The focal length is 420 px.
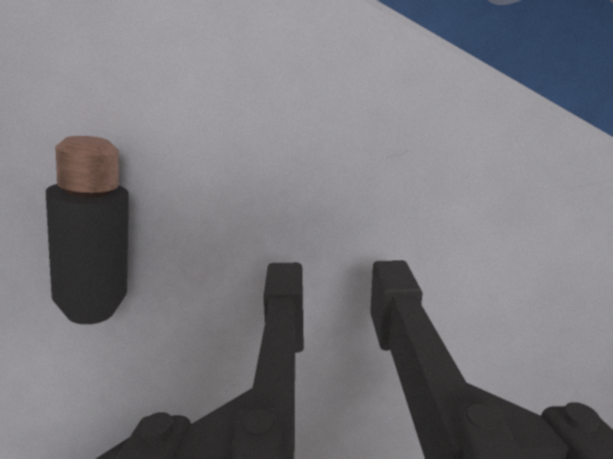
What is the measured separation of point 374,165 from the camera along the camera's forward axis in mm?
124

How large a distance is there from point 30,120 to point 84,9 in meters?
0.034

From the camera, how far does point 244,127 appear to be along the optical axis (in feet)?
0.391

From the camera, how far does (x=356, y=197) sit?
0.127 m

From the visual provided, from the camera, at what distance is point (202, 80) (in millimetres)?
115

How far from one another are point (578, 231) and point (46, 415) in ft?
0.638

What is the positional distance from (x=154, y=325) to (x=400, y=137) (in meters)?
0.100

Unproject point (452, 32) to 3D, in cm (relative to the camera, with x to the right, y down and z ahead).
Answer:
(22.8, -30.7, 66.2)

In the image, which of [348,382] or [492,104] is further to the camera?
[348,382]

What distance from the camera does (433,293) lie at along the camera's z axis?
0.140 meters

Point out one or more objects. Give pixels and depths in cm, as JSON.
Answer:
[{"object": "plug", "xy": [87, 230], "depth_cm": 10.9}]

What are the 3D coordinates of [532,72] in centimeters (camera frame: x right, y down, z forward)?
(36.4, -25.4, 68.5)

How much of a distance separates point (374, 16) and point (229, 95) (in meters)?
0.043

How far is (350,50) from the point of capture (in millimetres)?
112

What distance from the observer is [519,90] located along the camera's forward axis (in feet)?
0.384

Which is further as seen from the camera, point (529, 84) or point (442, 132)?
point (529, 84)

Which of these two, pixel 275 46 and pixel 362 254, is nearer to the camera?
pixel 275 46

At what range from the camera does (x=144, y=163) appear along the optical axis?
122 mm
